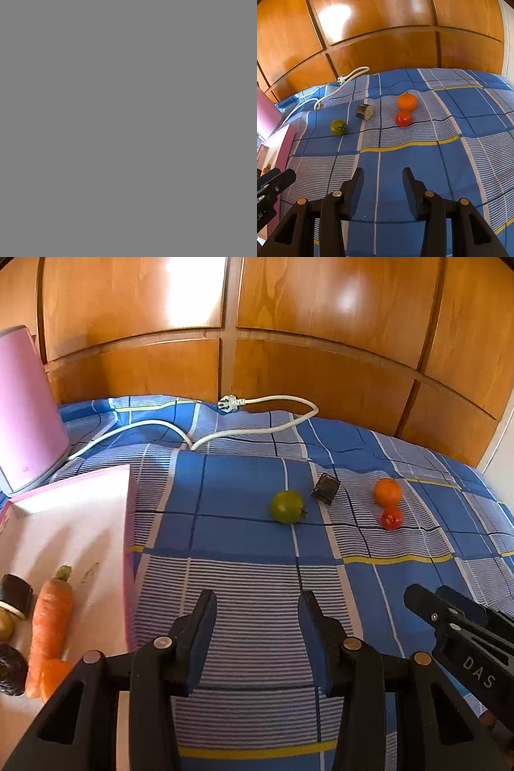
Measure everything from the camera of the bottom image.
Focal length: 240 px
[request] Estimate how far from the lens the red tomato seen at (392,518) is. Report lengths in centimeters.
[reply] Around 24.2 cm.
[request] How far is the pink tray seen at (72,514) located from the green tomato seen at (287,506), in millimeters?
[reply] They're about 228 mm apart.
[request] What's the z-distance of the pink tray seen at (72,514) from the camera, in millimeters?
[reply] The depth is 208 mm.
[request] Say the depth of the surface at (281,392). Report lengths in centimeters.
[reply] I'd say 40.8 cm.
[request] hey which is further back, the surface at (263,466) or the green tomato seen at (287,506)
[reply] The surface at (263,466), I'd say.
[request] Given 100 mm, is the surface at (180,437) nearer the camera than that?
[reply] no
